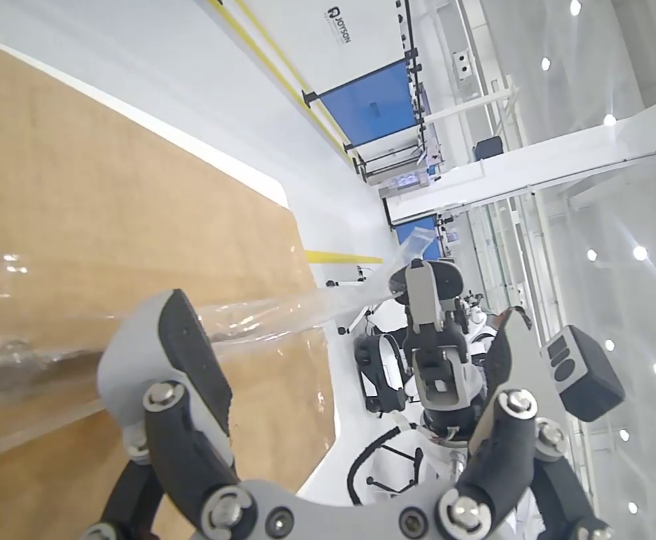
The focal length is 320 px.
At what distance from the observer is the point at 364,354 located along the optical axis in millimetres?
2850

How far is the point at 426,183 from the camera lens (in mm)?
6711

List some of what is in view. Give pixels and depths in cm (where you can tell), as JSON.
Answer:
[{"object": "clear tape strip", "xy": [288, 309]}, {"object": "worktop", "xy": [235, 170]}, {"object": "cardboard box", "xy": [80, 200], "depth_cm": 13.7}]

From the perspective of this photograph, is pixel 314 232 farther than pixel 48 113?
Yes

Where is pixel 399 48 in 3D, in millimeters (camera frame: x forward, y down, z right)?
(2942, -1990, 634)

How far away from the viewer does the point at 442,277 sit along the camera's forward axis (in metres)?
0.290

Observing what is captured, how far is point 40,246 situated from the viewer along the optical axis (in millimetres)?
117

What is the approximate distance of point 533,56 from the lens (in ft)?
23.004

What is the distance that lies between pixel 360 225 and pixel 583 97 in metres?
6.308

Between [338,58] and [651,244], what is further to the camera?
[651,244]

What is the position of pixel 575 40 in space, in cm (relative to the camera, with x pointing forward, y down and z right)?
(651.7, -499.4, 530.2)

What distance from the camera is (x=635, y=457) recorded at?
546.0 cm

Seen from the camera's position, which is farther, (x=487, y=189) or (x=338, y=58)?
(x=487, y=189)

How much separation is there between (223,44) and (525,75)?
7.830 metres

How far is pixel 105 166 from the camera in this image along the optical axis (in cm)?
15.4

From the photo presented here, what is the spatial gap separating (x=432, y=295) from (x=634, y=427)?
8.889m

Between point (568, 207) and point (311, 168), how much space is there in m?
6.890

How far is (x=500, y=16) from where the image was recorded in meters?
7.147
